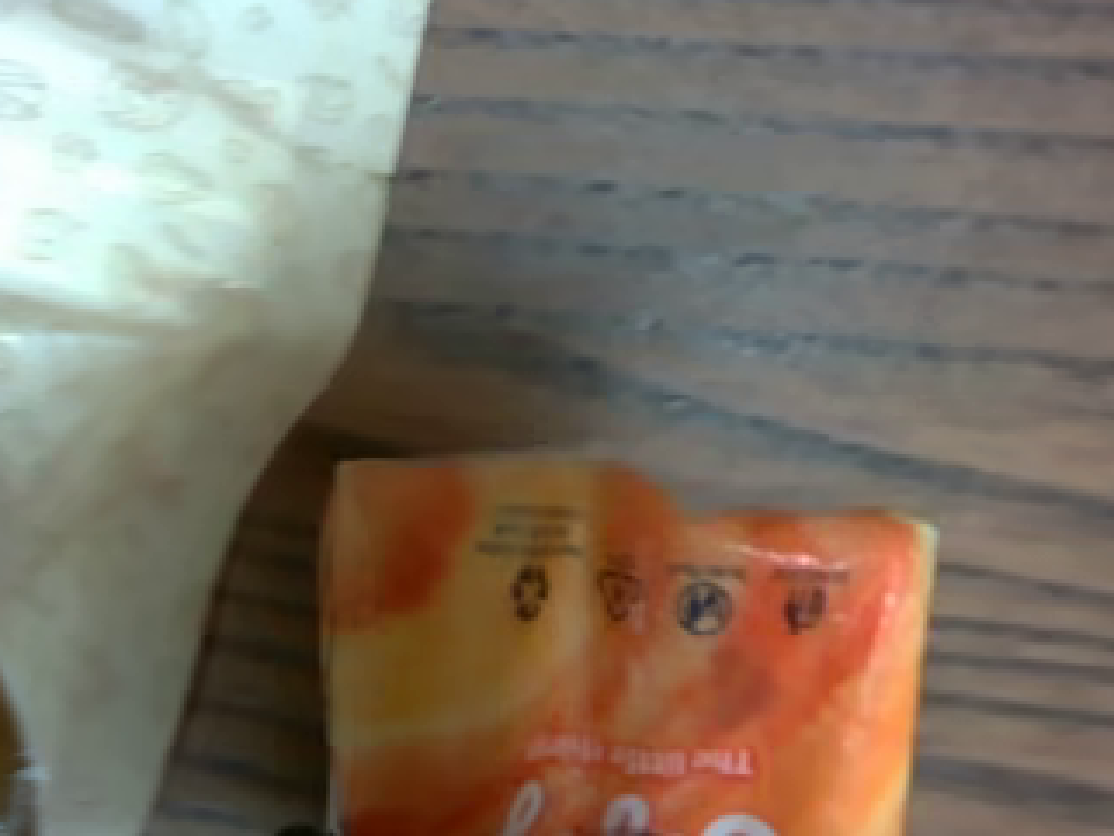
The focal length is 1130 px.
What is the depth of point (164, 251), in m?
0.100
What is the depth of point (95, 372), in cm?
9.7
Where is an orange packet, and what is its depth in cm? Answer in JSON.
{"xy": [622, 667], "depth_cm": 8.9}
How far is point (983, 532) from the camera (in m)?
0.117
